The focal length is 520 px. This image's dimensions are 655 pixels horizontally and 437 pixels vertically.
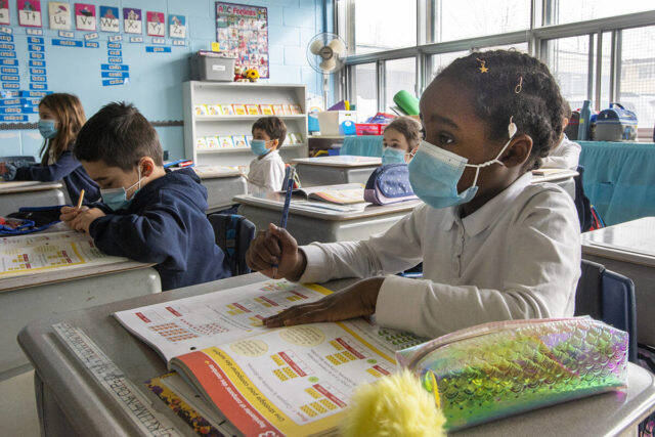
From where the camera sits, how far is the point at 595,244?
150 centimetres

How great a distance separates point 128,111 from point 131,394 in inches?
52.0

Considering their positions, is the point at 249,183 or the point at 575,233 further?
the point at 249,183

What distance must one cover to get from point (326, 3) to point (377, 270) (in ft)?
22.1

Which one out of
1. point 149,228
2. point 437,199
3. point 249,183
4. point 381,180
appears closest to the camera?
point 437,199

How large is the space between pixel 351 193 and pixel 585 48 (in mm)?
3359

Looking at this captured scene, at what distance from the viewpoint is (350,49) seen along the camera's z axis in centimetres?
716

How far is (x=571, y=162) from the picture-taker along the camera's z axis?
337cm

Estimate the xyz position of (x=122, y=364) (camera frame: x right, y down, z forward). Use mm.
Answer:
(-276, 197, 697)

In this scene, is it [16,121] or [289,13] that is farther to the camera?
[289,13]

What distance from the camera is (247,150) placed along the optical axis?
650 centimetres

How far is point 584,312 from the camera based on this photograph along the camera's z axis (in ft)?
3.42

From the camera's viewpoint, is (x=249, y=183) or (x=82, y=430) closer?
(x=82, y=430)

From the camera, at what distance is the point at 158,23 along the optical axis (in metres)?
5.78

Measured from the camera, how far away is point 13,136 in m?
5.05

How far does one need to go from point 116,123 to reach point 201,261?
0.52 m

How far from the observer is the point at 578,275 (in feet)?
2.68

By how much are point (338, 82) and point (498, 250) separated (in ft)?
22.1

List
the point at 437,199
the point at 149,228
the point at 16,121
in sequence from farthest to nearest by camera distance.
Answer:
the point at 16,121 > the point at 149,228 > the point at 437,199

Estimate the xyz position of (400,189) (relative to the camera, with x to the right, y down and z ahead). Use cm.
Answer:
(33, -13, 235)

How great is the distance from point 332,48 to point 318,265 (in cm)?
581

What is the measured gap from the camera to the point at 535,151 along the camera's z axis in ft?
3.17

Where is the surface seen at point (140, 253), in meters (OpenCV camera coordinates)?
(-0.50, 0.09, 1.40)
